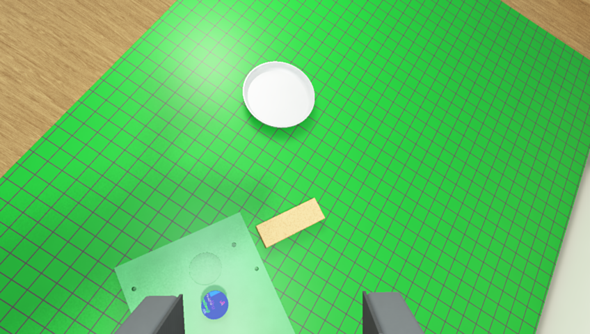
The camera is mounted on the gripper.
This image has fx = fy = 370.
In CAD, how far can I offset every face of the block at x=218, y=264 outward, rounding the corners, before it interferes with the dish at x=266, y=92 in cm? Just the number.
16.5

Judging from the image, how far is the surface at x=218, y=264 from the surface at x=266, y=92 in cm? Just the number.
31.3

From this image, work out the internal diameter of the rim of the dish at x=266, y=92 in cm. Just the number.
12.3

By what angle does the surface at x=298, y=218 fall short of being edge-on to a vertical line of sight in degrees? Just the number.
90

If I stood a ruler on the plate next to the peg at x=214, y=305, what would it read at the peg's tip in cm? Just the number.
3.2

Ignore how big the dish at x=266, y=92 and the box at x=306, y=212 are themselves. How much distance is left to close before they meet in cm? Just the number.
12.8

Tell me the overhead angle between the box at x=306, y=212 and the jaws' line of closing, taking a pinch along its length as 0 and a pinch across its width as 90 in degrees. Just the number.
26

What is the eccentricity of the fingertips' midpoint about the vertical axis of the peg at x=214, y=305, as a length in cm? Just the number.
2.2

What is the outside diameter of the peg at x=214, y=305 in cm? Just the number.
3.2

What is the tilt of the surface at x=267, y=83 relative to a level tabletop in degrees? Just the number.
0

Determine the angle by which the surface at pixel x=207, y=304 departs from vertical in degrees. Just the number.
90

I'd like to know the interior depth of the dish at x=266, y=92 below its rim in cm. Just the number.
1.5

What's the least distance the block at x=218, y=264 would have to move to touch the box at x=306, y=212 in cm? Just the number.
2.1

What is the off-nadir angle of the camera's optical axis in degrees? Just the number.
21

